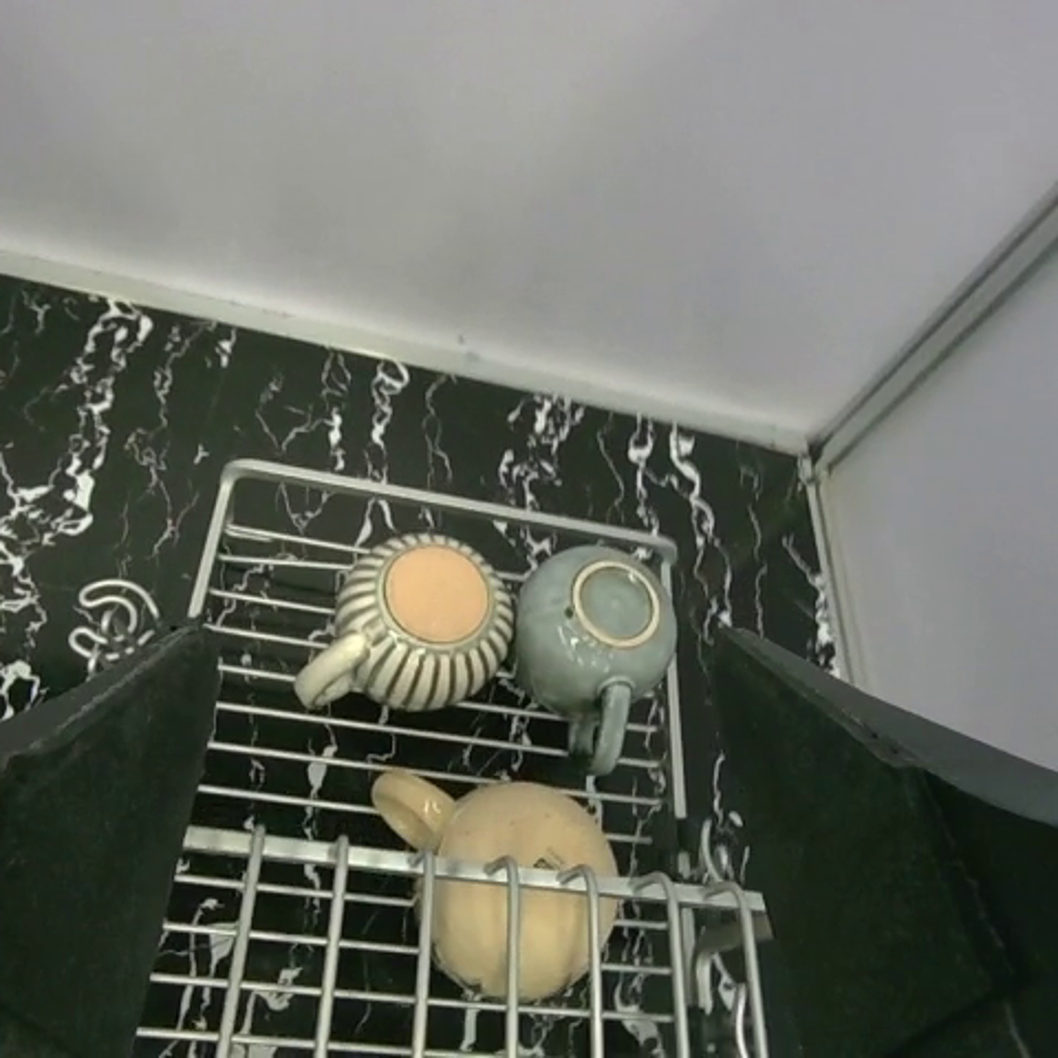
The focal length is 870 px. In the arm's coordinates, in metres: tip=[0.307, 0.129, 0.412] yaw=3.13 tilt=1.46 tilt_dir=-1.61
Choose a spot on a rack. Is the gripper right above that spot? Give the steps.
Rack: pixel (294, 953)
Where the gripper would land: (313, 964)
Offset right in the image ≈ -0.011 m
Offset up in the image ≈ 0.005 m
Image right, in the arm's axes = (cos(yaw), sin(yaw)) = (cos(3.13), sin(3.13)) = (-1.000, 0.012)
Image up, in the arm's axes = (-sin(yaw), cos(yaw)) = (-0.012, -1.000)
Move = offset right * image right + offset up * image up = -0.011 * (-1.000, 0.012) + 0.005 * (-0.012, -1.000) = (0.011, -0.005) m
New position = tip + move = (0.307, 0.129) + (0.011, -0.005) = (0.318, 0.124) m
Length of the move = sqrt(0.011^2 + (-0.005)^2) = 0.012 m
Lined up (within 0.02 m)? 0.012 < 0.02, so yes
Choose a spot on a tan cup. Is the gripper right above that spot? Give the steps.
Tan cup: pixel (534, 825)
Where the gripper would land: (313, 964)
Offset right in the image ≈ 0.091 m
Offset up in the image ≈ 0.047 m
Image right, in the arm's axes = (cos(yaw), sin(yaw)) = (cos(3.13), sin(3.13)) = (-1.000, 0.012)
Image up, in the arm's axes = (-sin(yaw), cos(yaw)) = (-0.012, -1.000)
Move = offset right * image right + offset up * image up = 0.091 * (-1.000, 0.012) + 0.047 * (-0.012, -1.000) = (-0.092, -0.046) m
New position = tip + move = (0.307, 0.129) + (-0.092, -0.046) = (0.215, 0.083) m
Length of the move = sqrt((-0.092)^2 + (-0.046)^2) = 0.103 m
Lined up (within 0.02 m)? 0.103 >= 0.02, so no
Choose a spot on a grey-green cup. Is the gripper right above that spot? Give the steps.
Grey-green cup: pixel (598, 627)
Where the gripper would land: (313, 964)
Offset right in the image ≈ 0.133 m
Offset up in the image ≈ 0.158 m
Image right, in the arm's axes = (cos(yaw), sin(yaw)) = (cos(3.13), sin(3.13)) = (-1.000, 0.012)
Image up, in the arm's axes = (-sin(yaw), cos(yaw)) = (-0.012, -1.000)
Move = offset right * image right + offset up * image up = 0.133 * (-1.000, 0.012) + 0.158 * (-0.012, -1.000) = (-0.135, -0.156) m
New position = tip + move = (0.307, 0.129) + (-0.135, -0.156) = (0.172, -0.027) m
Length of the move = sqrt((-0.135)^2 + (-0.156)^2) = 0.206 m
Lined up (within 0.02 m)? 0.206 >= 0.02, so no
